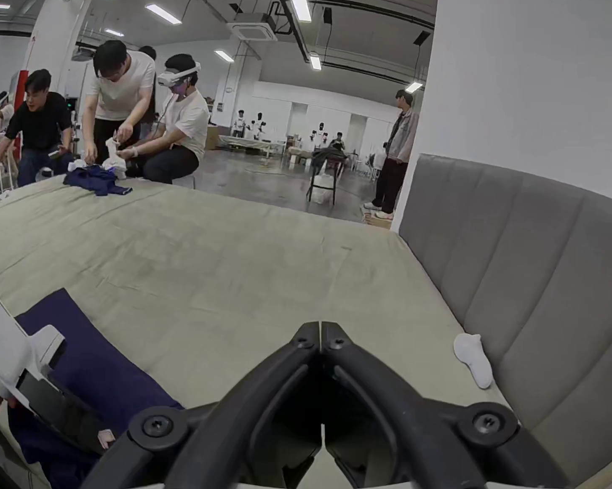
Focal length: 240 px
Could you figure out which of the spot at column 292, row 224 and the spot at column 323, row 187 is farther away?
Farther: the spot at column 323, row 187
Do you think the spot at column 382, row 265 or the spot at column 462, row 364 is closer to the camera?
The spot at column 462, row 364 is the nearer one.
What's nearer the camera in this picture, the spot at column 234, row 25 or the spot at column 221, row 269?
Closer: the spot at column 221, row 269
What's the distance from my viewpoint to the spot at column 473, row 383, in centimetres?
Roughly 32 cm.
